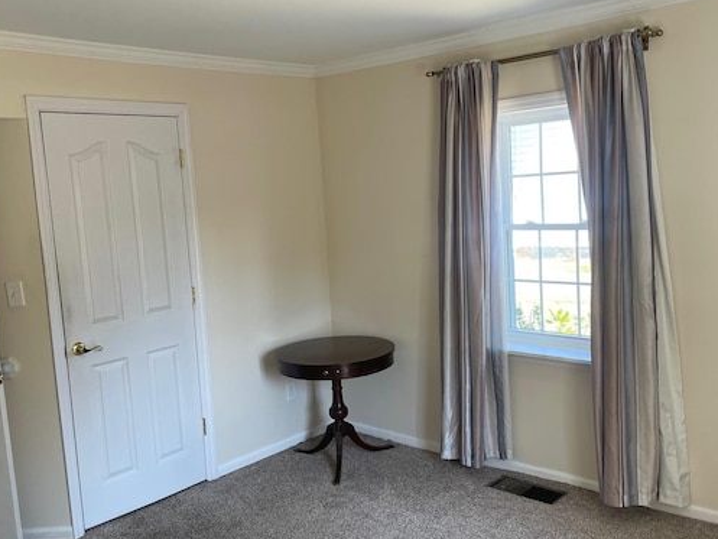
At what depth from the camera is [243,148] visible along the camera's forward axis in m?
3.93

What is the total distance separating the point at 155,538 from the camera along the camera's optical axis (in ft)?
10.5

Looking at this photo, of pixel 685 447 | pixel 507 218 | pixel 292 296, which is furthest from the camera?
pixel 292 296

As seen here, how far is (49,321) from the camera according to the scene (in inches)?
125

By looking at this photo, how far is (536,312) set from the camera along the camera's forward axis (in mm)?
3633

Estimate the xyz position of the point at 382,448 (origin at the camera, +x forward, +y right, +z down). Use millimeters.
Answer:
(4084, 142, 1102)

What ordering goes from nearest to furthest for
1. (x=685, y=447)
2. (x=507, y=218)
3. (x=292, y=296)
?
(x=685, y=447) → (x=507, y=218) → (x=292, y=296)

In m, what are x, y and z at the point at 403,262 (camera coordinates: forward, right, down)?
(4.04, 0.27, -0.04)

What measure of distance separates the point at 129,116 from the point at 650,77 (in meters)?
2.53

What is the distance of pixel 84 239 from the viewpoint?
128 inches

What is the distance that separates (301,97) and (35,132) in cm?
169

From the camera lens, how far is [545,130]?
345 centimetres

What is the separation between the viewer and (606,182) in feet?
9.93

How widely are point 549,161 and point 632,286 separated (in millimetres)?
819

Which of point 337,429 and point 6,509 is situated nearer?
point 6,509

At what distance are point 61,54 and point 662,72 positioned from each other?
2.78 m

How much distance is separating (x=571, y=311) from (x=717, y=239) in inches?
32.5

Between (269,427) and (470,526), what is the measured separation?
1514mm

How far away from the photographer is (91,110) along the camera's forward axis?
3.26m

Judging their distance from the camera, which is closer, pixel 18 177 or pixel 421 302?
pixel 18 177

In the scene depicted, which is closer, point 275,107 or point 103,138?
point 103,138

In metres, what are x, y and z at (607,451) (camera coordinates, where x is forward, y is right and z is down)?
(3.12, 1.16, 0.85)

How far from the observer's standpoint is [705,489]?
3053mm
